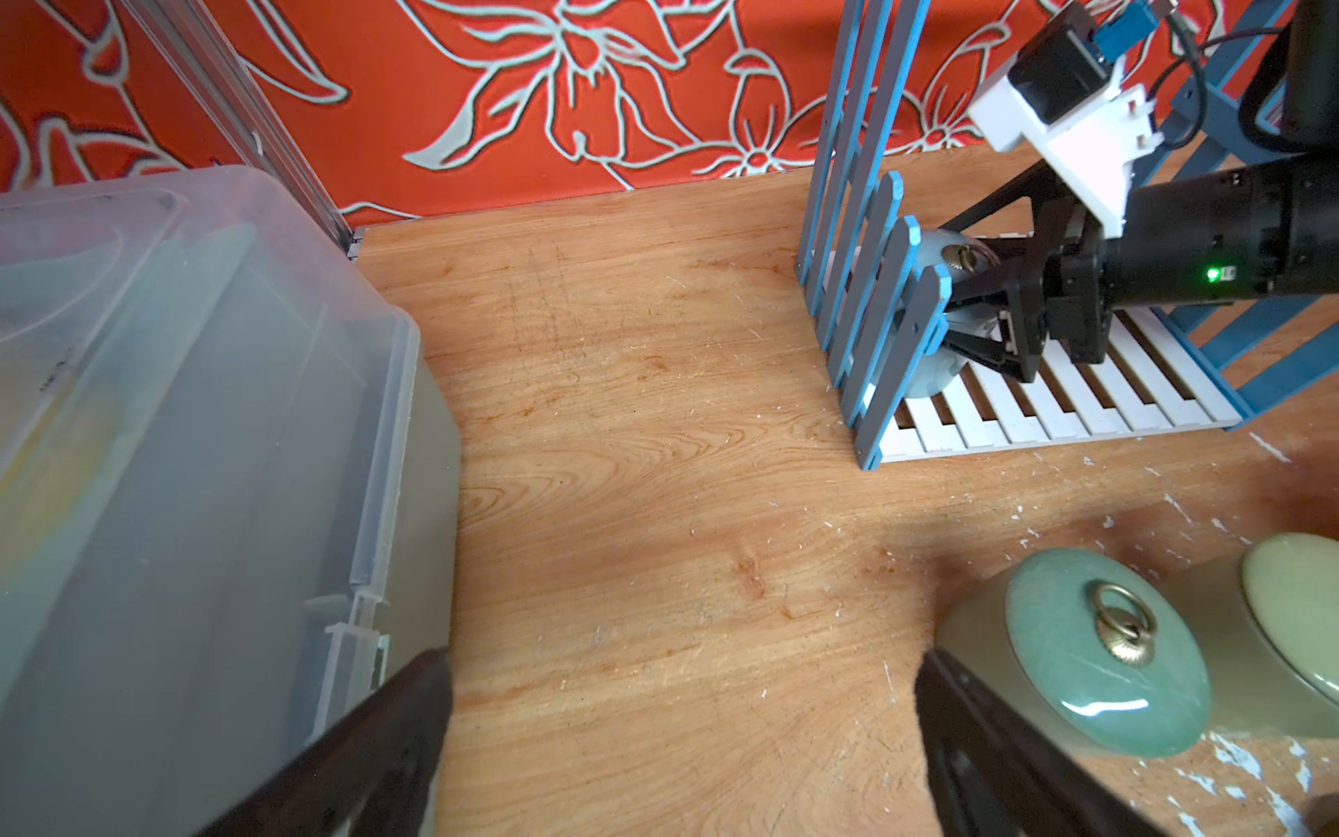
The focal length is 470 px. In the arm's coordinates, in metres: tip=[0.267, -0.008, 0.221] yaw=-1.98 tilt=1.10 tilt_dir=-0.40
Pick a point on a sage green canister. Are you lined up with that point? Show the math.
Sage green canister: pixel (1067, 632)
Going straight down, the gripper lands at: (686, 733)
Offset right in the picture ≈ 0.169 m
Offset up in the picture ≈ 0.028 m
Picture right, in the arm's axes = (cos(yaw), sin(yaw)) = (cos(-1.98), sin(-1.98)) = (-0.398, -0.917)
Picture up, in the arm's axes = (-sin(yaw), cos(yaw)) = (0.917, -0.398)
Move = offset right * picture right + offset up * picture up = 0.169 * (-0.398, -0.917) + 0.028 * (0.917, -0.398) = (-0.042, -0.166) m
Target = tip + move = (0.267, -0.008) + (-0.042, -0.166) = (0.225, -0.174) m
Distance to move = sqrt((-0.042)^2 + (-0.166)^2) = 0.171 m
Lined up (within 0.02 m)? 0.171 >= 0.02, so no
